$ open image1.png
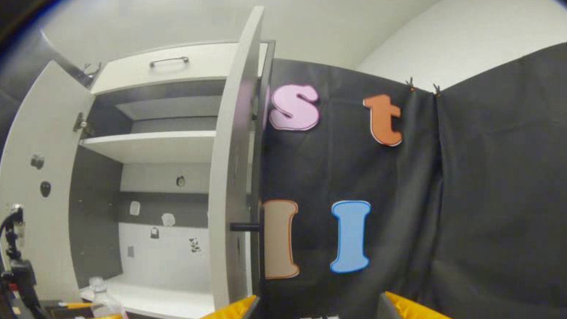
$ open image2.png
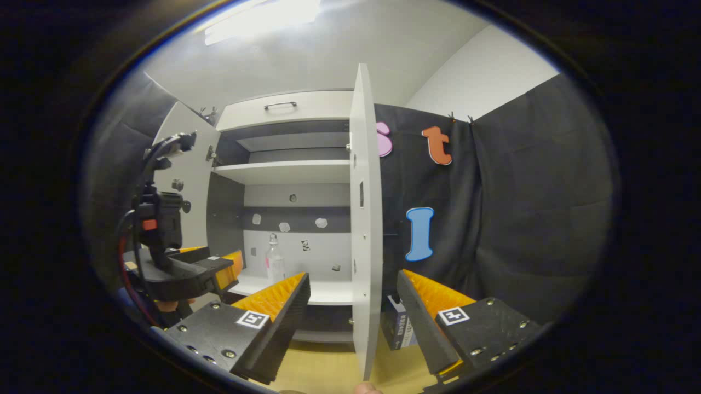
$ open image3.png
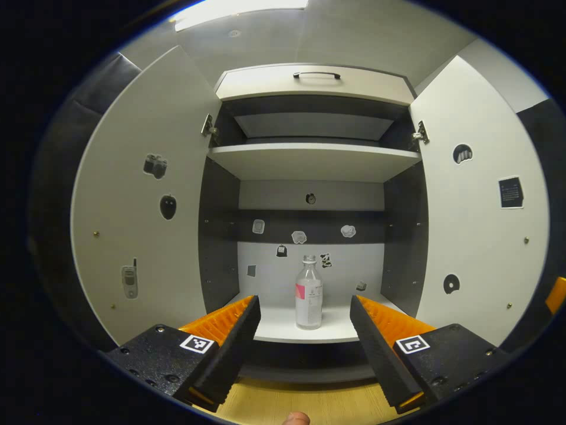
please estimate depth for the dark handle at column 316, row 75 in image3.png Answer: The picture puts the dark handle at column 316, row 75 in image3.png at a depth of 342 mm.
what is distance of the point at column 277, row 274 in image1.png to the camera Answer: From where the picture was taken, the point at column 277, row 274 in image1.png is about 697 mm away.
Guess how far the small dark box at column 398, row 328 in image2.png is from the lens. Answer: The distance between the lens and the small dark box at column 398, row 328 in image2.png is 401 mm.
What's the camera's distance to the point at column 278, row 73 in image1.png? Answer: The camera's distance to the point at column 278, row 73 in image1.png comes out to 968 mm.
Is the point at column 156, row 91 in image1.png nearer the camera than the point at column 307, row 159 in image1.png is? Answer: Yes
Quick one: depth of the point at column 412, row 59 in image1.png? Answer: The camera is separated from the point at column 412, row 59 in image1.png by 1310 mm.
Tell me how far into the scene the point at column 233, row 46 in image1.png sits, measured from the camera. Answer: The picture puts the point at column 233, row 46 in image1.png at a depth of 576 mm.
